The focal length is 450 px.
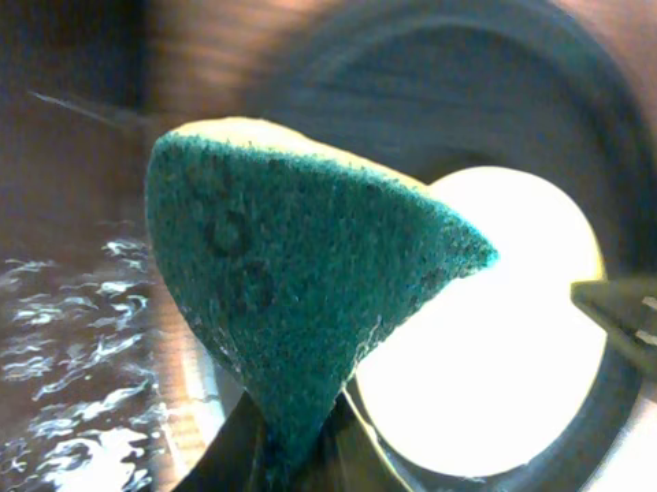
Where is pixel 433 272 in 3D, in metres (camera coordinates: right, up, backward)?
(0.018, -0.005, -0.081)

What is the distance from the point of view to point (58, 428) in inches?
7.52

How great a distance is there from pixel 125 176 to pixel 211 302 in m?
0.148

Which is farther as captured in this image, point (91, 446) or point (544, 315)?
point (544, 315)

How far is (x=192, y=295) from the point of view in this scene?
7.6 cm

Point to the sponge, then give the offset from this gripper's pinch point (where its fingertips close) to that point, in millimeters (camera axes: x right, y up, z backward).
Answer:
(290,260), offset (2, 32, 23)

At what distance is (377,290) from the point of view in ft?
0.250

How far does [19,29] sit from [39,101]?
30 millimetres

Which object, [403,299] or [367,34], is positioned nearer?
[403,299]

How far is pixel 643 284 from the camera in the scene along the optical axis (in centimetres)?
26.4

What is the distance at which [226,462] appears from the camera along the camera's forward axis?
2.34 inches

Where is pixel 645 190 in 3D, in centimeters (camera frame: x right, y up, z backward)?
(24.4, 4.3, -36.0)

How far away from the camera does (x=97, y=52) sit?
188 mm

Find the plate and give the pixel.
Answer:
[496, 328]

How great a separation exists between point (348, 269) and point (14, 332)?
0.585 feet

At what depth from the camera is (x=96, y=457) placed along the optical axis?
7.83 inches

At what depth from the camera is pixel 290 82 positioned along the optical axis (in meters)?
0.230

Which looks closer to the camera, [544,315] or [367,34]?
[367,34]
